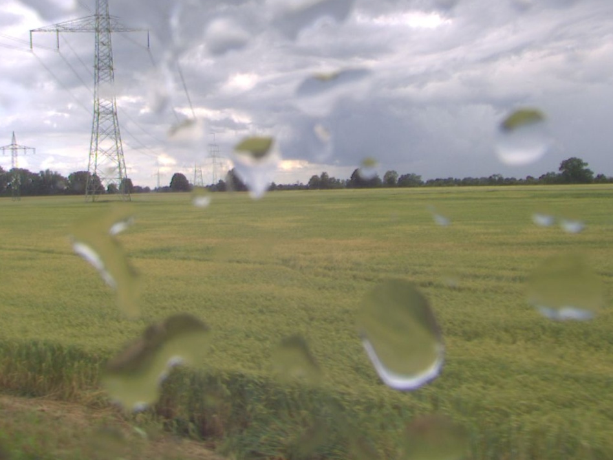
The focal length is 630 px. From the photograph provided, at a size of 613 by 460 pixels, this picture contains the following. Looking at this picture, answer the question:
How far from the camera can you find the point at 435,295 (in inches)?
573

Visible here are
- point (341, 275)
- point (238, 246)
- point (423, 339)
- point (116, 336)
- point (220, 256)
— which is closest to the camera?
point (116, 336)

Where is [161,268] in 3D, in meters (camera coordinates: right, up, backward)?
(-4.82, -1.23, -20.77)

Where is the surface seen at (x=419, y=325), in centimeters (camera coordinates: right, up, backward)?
(196, -160, -1123)

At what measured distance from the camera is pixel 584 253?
80.3 ft

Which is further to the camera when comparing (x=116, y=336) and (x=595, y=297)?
(x=595, y=297)

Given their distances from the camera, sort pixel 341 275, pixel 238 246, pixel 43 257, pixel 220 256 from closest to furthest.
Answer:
pixel 341 275 → pixel 220 256 → pixel 43 257 → pixel 238 246

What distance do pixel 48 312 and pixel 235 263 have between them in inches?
376

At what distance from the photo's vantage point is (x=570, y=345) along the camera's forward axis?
9.92 meters

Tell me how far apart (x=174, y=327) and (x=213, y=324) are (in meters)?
0.73

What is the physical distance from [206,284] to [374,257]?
8678 mm

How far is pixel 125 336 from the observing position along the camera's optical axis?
9.79m

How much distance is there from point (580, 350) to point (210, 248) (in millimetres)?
20720

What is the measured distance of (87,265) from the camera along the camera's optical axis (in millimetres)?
21081

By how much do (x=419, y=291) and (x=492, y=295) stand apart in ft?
5.15

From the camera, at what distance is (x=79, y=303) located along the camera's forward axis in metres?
13.4

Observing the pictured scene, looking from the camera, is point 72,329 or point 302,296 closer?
point 72,329

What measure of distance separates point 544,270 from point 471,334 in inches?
358

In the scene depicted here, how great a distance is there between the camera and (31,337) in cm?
881

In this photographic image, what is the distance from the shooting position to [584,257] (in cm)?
2258

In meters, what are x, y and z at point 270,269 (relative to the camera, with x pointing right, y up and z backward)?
(-1.13, -1.16, -19.58)

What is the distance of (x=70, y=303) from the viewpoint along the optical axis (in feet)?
43.6

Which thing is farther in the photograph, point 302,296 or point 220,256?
point 220,256
